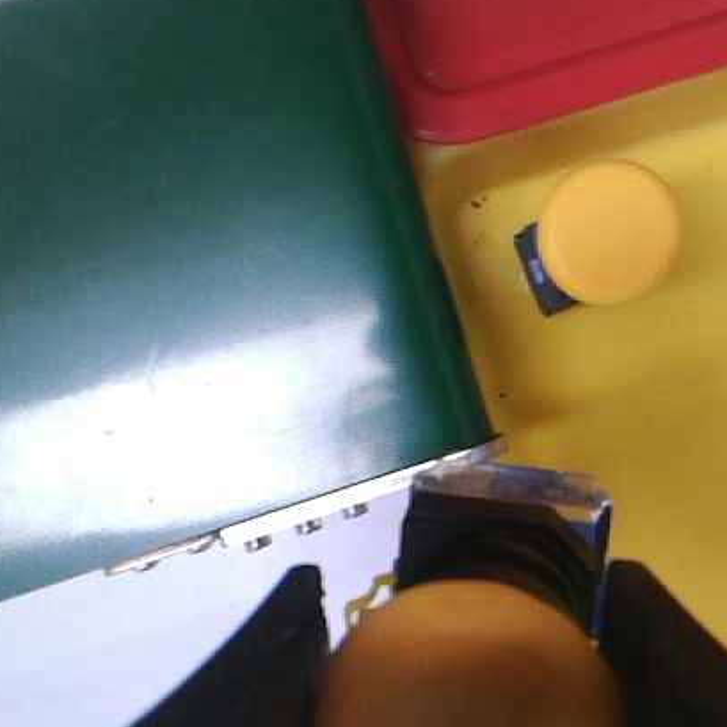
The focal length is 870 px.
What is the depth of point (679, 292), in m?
0.308
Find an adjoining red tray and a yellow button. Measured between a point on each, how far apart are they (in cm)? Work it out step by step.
Adjoining red tray: at (484, 63), depth ≈ 30.0 cm
Yellow button: at (610, 219), depth ≈ 23.1 cm
Difference across the image ≈ 7.4 cm
Depth difference = 30.0 - 23.1 = 6.9 cm
Distance = √(difference across the image² + depth difference²) = √(7.4² + 6.9²) = 10.1 cm
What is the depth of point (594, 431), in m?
0.310
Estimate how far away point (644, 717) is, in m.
0.096
